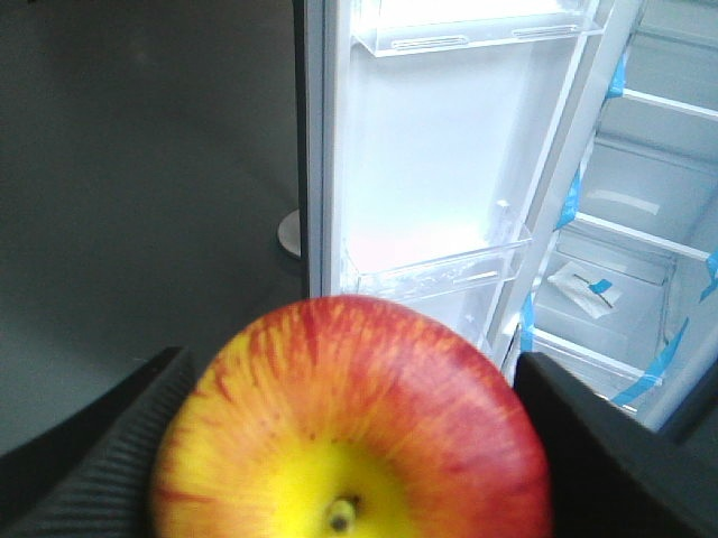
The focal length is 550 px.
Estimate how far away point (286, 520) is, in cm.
8.3
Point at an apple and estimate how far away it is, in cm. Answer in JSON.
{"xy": [344, 417], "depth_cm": 8.7}
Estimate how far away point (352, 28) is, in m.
0.553
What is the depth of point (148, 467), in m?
0.085
